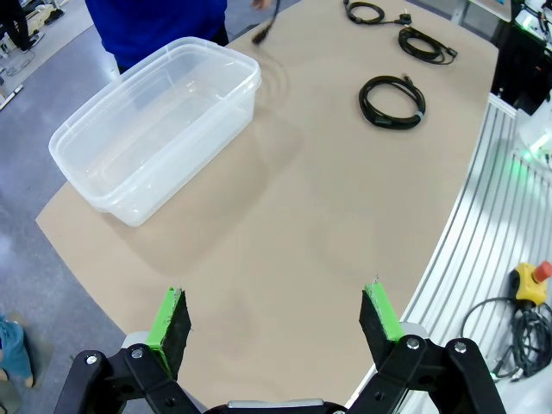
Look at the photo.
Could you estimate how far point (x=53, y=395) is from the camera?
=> Roughly 102.9 cm.
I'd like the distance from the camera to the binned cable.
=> I can't find the binned cable in this picture.
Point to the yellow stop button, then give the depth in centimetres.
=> (x=530, y=279), 48.6 cm
